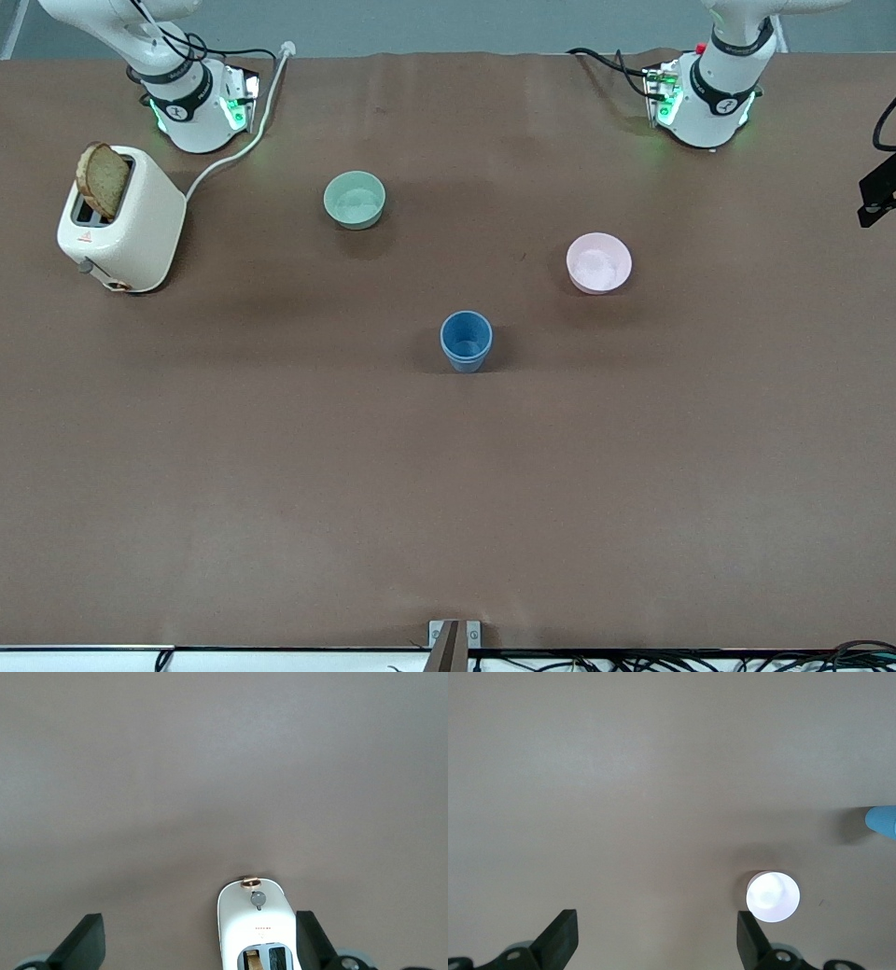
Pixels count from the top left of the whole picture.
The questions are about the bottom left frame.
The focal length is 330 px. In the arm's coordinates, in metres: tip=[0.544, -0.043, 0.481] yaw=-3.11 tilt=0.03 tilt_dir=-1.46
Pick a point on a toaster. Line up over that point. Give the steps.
Toaster: at (257, 933)
Going straight down, the gripper lands at: (215, 809)
Offset right in the picture ≈ 0.065 m
Offset up in the picture ≈ -0.183 m
Picture right, in the arm's axes = (cos(yaw), sin(yaw)) = (cos(-3.11), sin(-3.11)) = (-1.000, -0.032)
Picture up, in the arm's axes = (-sin(yaw), cos(yaw)) = (0.032, -1.000)
Move = offset right × picture right + offset up × picture up = 0.065 × (-1.000, -0.032) + (-0.183) × (0.032, -1.000) = (-0.071, 0.181) m
Target = tip + move = (0.544, -0.043) + (-0.071, 0.181) = (0.473, 0.138) m
Length of the move = √((-0.071)² + 0.181²) = 0.194 m
Lined up already (within 0.02 m)? 0.194 ≥ 0.02, so no
